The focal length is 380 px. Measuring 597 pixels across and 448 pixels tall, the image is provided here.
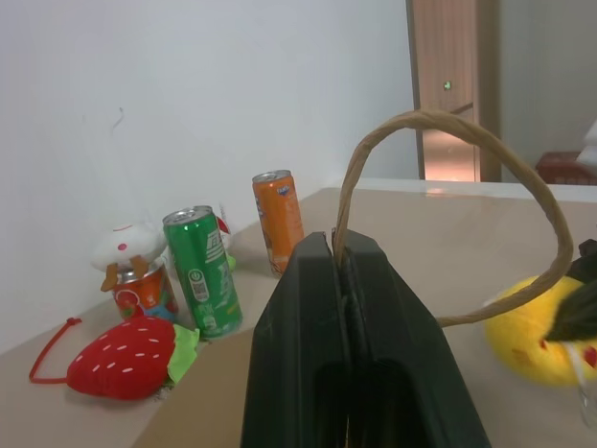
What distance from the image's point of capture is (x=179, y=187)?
2.056ft

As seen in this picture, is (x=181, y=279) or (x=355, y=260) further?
(x=181, y=279)

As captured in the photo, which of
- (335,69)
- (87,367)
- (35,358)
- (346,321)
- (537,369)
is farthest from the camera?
(335,69)

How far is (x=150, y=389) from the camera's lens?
346 mm

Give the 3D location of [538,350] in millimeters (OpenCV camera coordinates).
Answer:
(146, 78, 229)

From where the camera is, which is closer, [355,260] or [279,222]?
[355,260]

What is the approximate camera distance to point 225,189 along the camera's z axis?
0.69 meters

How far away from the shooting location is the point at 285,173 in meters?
0.52

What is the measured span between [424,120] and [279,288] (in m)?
0.04

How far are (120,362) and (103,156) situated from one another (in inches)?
12.56

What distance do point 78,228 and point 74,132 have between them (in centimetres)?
13.1

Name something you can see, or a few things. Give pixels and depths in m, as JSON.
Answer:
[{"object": "smaller can", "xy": [142, 292], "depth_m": 0.416}, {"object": "red strawberry plush", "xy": [125, 358], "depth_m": 0.344}]

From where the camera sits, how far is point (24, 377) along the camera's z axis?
1.374 ft

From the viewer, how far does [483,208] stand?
0.64 meters

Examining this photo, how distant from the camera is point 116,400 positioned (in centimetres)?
35.7

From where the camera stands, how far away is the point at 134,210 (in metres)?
0.57

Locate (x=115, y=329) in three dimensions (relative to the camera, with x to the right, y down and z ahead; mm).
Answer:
(-183, 105, 374)

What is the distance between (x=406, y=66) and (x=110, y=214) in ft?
3.13
